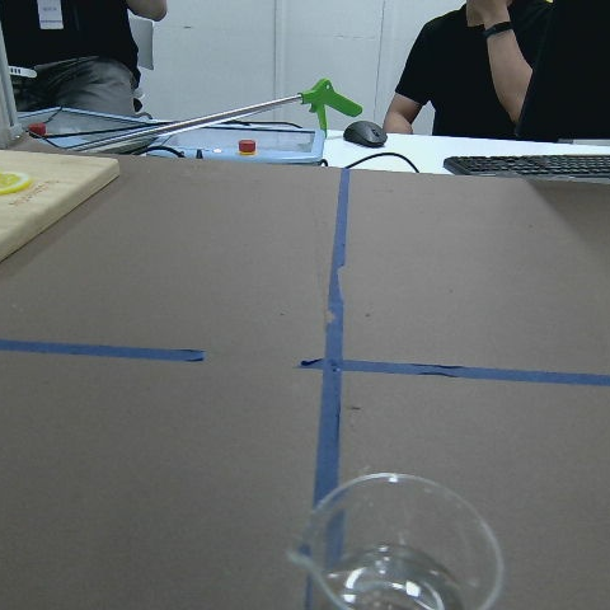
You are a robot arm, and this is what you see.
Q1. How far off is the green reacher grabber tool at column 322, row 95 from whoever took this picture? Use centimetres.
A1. 120.0

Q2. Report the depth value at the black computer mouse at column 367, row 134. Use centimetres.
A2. 122.2

